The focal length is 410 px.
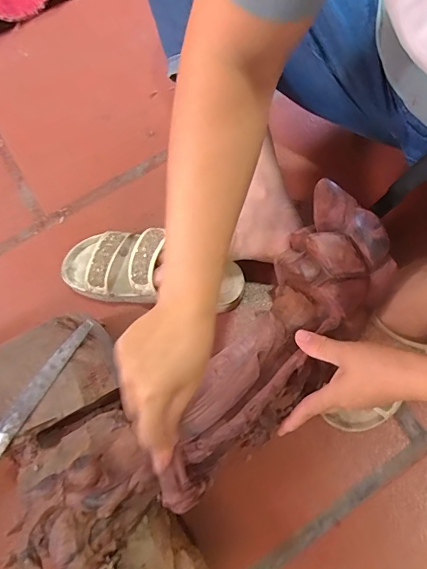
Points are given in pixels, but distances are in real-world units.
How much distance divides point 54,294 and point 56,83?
0.337 metres

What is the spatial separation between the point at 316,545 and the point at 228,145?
18.07 inches

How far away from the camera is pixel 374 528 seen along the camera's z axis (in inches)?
19.01

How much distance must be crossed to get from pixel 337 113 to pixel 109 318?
39.6 centimetres

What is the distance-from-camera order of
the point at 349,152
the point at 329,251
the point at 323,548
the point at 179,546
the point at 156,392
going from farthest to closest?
1. the point at 349,152
2. the point at 323,548
3. the point at 179,546
4. the point at 329,251
5. the point at 156,392

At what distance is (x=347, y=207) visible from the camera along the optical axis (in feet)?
1.310

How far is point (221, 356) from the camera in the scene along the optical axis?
1.425 ft

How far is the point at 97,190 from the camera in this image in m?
0.609

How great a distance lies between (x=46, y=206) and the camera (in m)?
0.606

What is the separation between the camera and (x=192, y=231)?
330 mm

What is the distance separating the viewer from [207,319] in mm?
349

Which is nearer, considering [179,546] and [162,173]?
[179,546]

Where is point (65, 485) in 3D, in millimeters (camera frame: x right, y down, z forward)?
(-119, 163, 370)

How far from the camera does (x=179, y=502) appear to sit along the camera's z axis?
38.6 cm

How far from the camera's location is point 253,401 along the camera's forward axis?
0.389 m

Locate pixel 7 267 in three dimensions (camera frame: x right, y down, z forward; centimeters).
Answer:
(-27.7, -2.7, 59.5)

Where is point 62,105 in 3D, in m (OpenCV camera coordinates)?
(-0.231, -0.280, 0.640)

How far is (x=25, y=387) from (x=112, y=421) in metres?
0.095

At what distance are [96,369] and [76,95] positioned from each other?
432mm

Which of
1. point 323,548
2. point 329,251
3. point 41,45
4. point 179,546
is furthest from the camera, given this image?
point 41,45

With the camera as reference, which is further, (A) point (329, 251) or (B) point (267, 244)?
(B) point (267, 244)

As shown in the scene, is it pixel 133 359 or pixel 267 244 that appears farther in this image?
pixel 267 244

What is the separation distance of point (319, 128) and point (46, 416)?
51.2 centimetres
